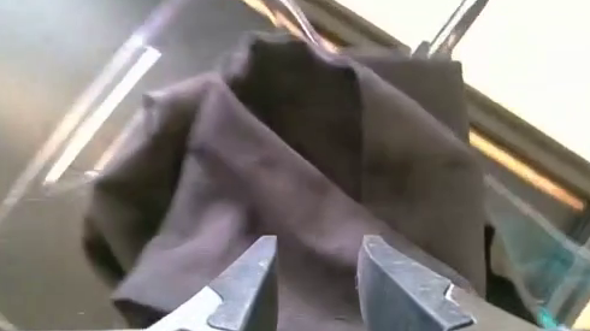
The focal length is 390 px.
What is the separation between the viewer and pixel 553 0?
27.7 cm

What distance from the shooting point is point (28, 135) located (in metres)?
0.255

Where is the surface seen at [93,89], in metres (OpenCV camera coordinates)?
(-0.135, -0.051, 0.260)

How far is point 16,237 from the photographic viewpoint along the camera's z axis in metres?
0.248

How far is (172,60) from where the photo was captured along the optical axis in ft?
0.862

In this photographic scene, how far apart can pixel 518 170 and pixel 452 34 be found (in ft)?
0.315

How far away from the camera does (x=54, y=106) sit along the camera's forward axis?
0.846 ft

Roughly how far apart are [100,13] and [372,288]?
0.870 feet

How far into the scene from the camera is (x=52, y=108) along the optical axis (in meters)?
0.258

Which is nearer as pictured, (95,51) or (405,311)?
(405,311)

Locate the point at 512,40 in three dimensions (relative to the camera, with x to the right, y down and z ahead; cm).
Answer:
(14.6, -8.4, 27.1)

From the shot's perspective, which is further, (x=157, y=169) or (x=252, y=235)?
(x=157, y=169)

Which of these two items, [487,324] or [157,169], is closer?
[487,324]

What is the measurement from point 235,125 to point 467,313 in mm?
108

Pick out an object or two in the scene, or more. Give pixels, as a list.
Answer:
- dark towel [301, 159]

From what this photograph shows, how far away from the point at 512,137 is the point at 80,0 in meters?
0.297

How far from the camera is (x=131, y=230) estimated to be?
17.1 cm

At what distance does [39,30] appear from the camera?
26.3cm
